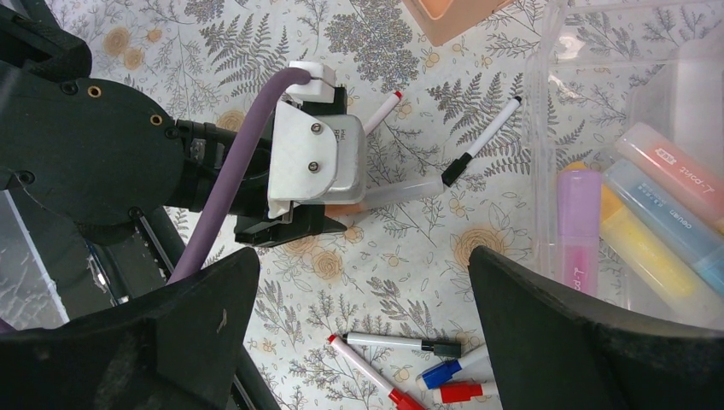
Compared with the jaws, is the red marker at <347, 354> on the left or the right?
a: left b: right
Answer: a
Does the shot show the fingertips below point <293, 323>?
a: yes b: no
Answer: b
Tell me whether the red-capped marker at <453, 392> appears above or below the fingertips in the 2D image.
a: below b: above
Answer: a
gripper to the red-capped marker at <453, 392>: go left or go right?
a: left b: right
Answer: b
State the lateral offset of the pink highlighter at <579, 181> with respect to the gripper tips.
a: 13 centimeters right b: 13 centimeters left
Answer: a
